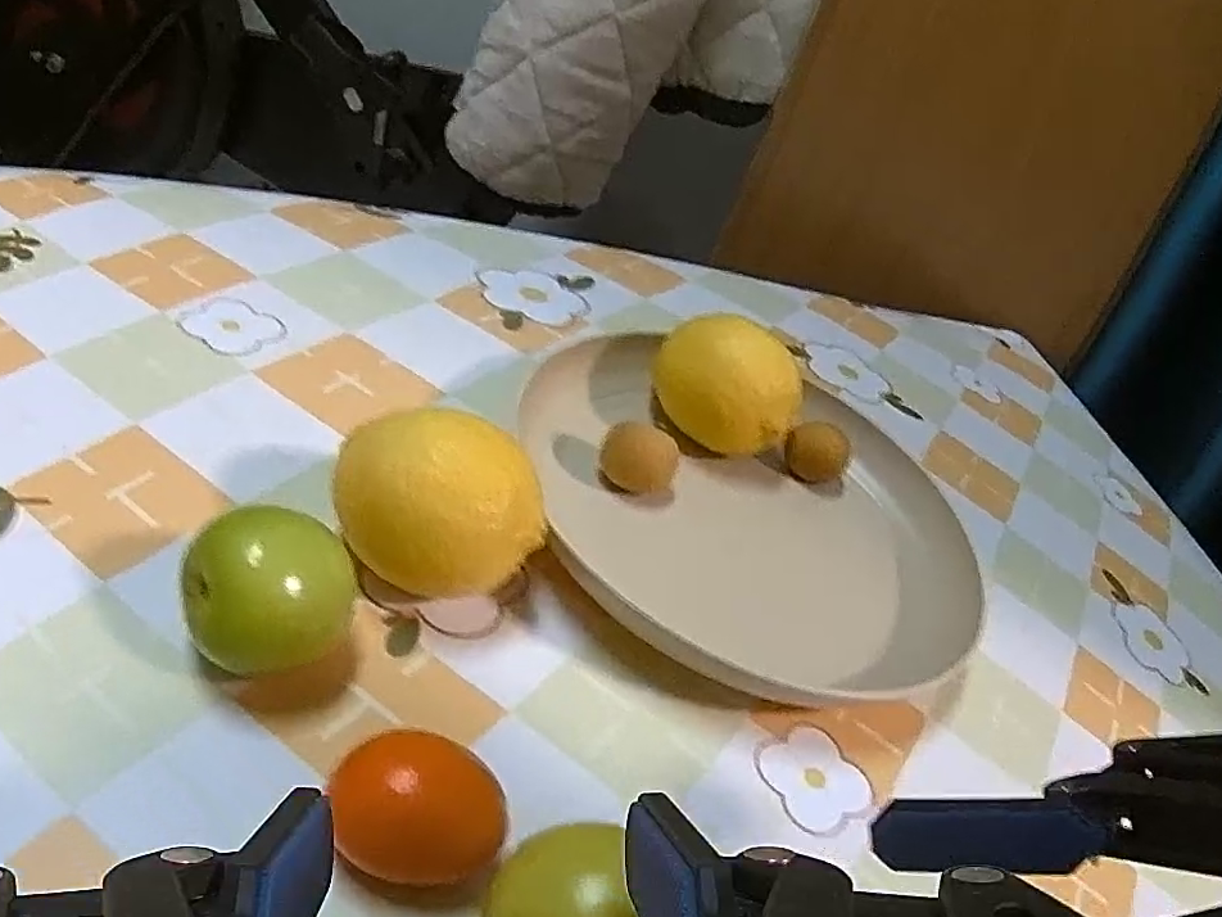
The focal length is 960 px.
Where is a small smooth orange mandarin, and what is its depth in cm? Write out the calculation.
Location: (417, 807)
Opposite edges: (418, 730), (418, 893)
Size in the image = 893 − 730 = 163 px
True size ≈ 3.8 cm
Distance = focal length × true size / size in the image = 960 × 3.8 / 163 = 22.4 cm
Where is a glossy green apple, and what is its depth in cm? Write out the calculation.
Location: (270, 588)
Opposite edges: (182, 603), (354, 575)
Size in the image = √((354 − 182)² + (603 − 575)²) = 174 px
True size ≈ 4.5 cm
Distance = focal length × true size / size in the image = 960 × 4.5 / 174 = 24.8 cm
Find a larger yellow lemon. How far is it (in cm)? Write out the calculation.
Location: (437, 498)
Opposite edges: (335, 511), (541, 493)
Size in the image = √((541 − 335)² + (511 − 493)²) = 207 px
True size ≈ 5.9 cm
Distance = focal length × true size / size in the image = 960 × 5.9 / 207 = 27.4 cm
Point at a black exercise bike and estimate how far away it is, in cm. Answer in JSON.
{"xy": [164, 14], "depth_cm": 98.3}
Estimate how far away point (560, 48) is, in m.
0.74
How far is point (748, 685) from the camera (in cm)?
27.8
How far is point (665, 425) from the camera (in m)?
0.39
